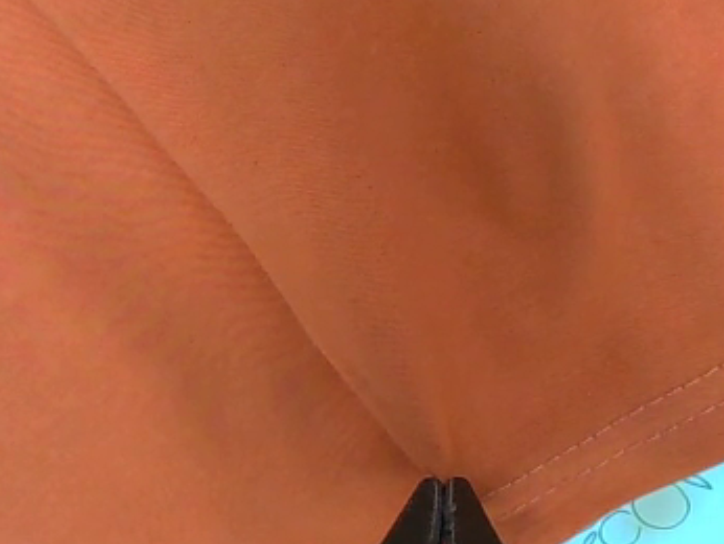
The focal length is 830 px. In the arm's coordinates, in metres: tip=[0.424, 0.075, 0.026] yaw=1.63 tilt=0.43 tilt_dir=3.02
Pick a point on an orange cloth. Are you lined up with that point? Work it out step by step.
Orange cloth: pixel (220, 210)
Where the gripper would land: (440, 472)
Gap right in the picture ≈ -0.036 m
Gap up in the picture ≈ 0.049 m
Picture right, in the arm's axes = (cos(yaw), sin(yaw)) = (cos(1.63), sin(1.63)) = (-0.059, 0.998)
Picture up, in the arm's axes = (-sin(yaw), cos(yaw)) = (-0.998, -0.059)
Move = gap right × picture right + gap up × picture up = -0.036 × (-0.059, 0.998) + 0.049 × (-0.998, -0.059) = (-0.047, -0.039) m
Target = tip + move = (0.424, 0.075) + (-0.047, -0.039) = (0.377, 0.036) m
Distance to move = √((-0.047)² + (-0.039)²) = 0.061 m
Lined up (within 0.02 m)? 0.061 ≥ 0.02, so no
